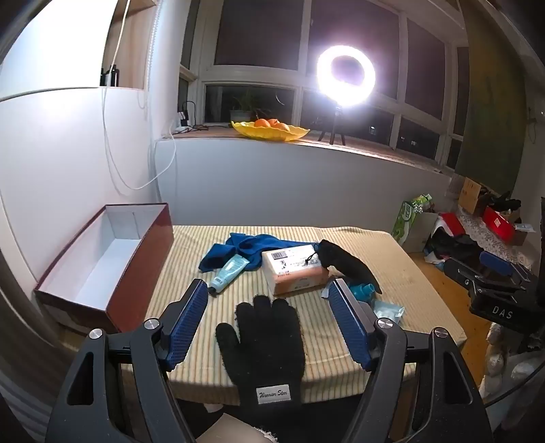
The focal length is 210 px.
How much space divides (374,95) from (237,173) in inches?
53.30

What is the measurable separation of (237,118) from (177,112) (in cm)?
43.6

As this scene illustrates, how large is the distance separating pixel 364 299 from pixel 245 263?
239 millimetres

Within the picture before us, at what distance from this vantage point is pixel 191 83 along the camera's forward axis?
1.08m

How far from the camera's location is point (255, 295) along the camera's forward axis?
0.36 metres

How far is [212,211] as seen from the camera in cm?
82.1

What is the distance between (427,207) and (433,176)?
0.662 ft

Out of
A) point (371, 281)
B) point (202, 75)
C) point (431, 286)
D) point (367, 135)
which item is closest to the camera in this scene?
point (371, 281)

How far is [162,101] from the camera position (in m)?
0.66

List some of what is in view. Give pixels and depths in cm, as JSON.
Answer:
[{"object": "pink carton", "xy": [295, 269], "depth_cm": 36.2}, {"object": "pale blue tube", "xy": [228, 273], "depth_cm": 38.1}, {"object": "dark red box", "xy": [102, 259], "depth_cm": 38.2}, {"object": "crumpled blue cloth", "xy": [245, 245], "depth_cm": 44.2}, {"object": "black glove", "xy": [262, 341], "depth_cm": 26.1}, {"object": "table", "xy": [391, 267], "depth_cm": 45.9}]

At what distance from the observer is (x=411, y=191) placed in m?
0.86

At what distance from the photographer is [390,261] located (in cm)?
47.7

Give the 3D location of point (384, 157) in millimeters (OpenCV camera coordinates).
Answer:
(512, -303, 784)

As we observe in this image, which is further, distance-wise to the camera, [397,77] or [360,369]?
[397,77]

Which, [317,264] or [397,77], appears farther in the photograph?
[397,77]

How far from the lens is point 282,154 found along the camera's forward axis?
2.407 ft

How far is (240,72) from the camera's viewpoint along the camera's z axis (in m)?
1.12

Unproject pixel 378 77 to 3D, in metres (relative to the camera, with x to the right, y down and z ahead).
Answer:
(0.892, -1.198, 1.189)
